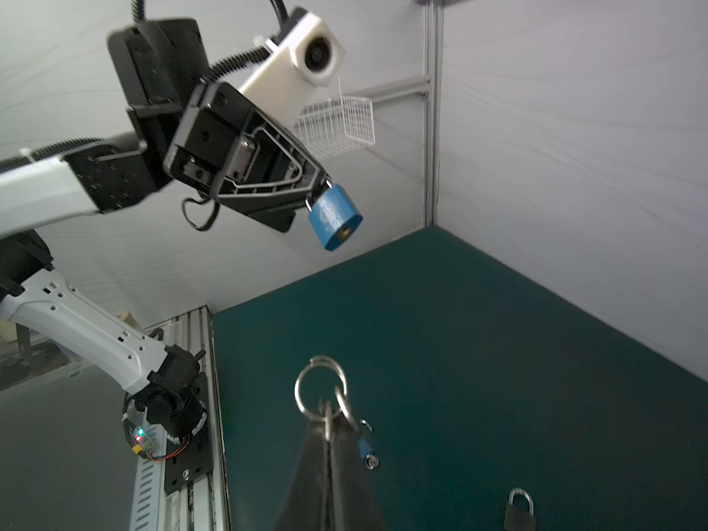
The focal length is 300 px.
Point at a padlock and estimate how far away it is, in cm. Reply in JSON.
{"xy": [334, 219], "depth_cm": 15.1}
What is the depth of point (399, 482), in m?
0.416
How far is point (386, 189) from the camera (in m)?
0.875
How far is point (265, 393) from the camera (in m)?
0.562
